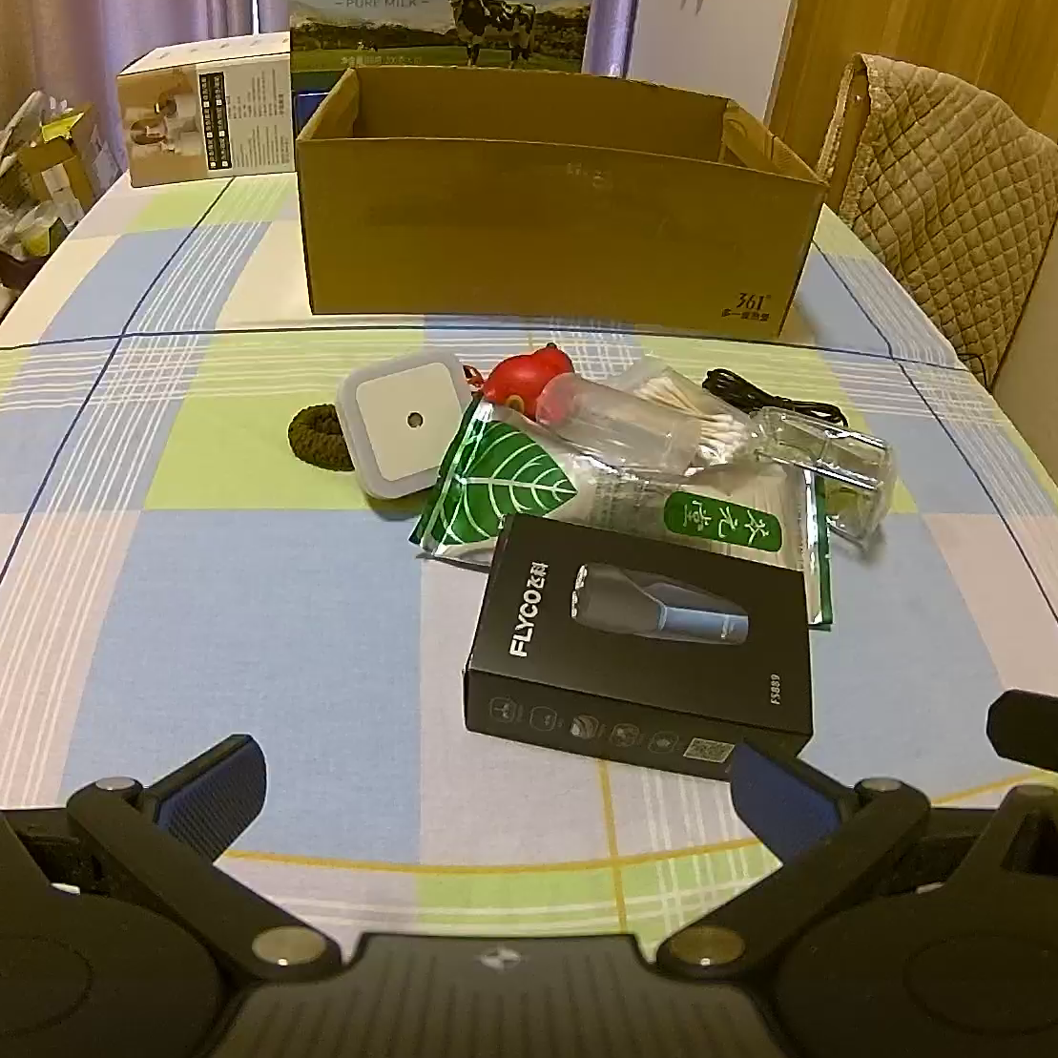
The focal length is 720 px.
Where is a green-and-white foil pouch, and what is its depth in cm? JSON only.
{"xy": [520, 490], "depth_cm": 31.3}
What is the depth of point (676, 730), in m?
0.243
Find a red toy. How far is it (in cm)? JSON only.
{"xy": [534, 381], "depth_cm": 35.9}
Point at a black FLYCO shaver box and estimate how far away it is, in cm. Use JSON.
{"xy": [639, 653], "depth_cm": 25.0}
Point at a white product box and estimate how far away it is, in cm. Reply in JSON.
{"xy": [210, 118], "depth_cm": 55.1}
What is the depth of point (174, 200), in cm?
57.2
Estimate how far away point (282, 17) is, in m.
1.171
